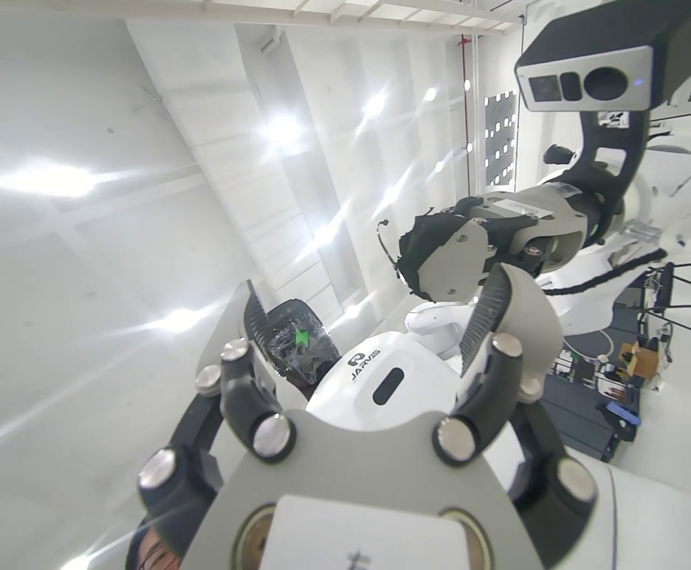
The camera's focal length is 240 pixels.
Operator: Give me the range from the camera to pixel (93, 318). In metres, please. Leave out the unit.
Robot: 2.768
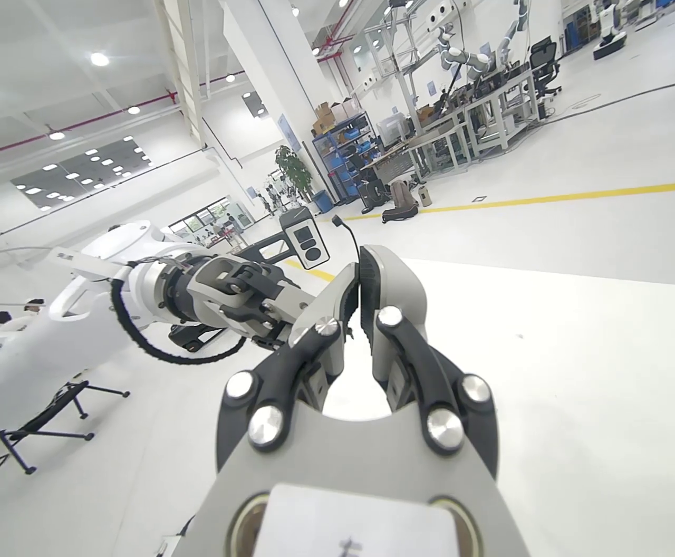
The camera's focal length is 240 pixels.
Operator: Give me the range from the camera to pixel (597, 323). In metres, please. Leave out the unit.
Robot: 0.366
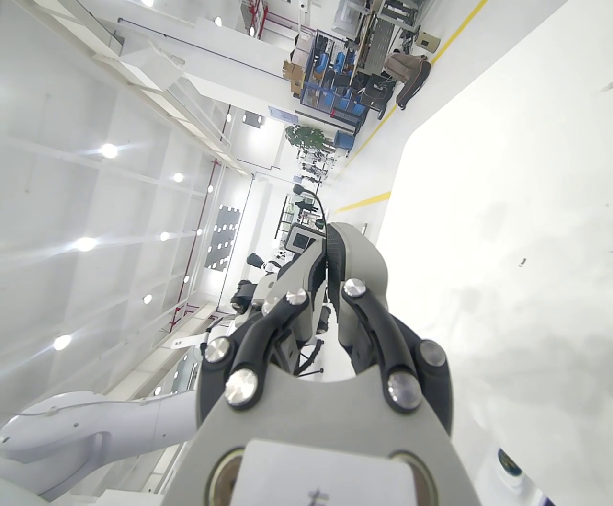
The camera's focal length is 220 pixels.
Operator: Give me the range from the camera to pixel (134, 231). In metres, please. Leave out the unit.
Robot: 5.090
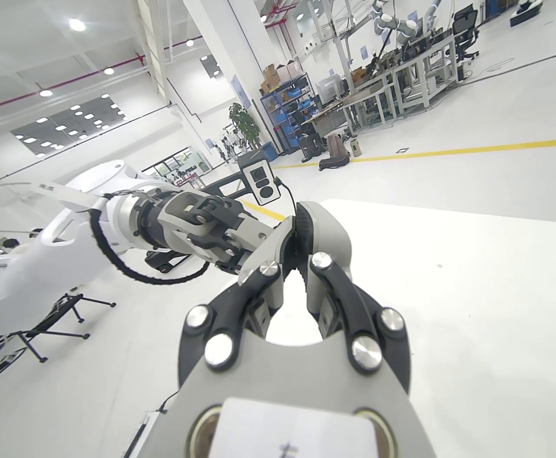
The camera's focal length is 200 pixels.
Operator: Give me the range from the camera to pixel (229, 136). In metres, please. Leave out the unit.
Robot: 6.375
